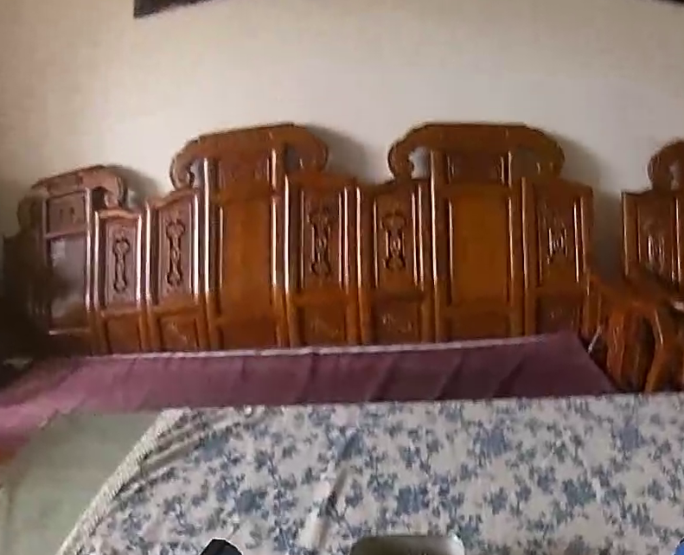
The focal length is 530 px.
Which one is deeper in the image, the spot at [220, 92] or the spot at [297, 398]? the spot at [220, 92]
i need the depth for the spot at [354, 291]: 5.2 feet
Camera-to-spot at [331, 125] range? 5.3 feet
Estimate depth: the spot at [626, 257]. 4.8 feet
